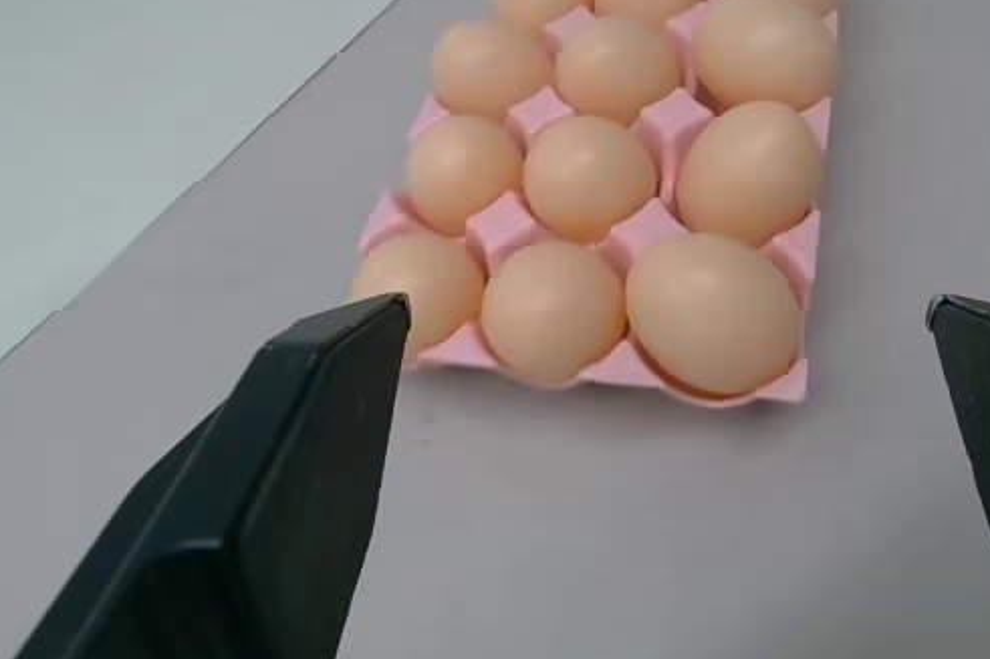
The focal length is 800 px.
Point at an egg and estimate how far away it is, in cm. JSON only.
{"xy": [712, 313], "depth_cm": 19.0}
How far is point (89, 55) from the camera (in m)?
0.39
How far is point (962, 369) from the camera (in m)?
0.10
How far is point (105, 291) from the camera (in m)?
0.28
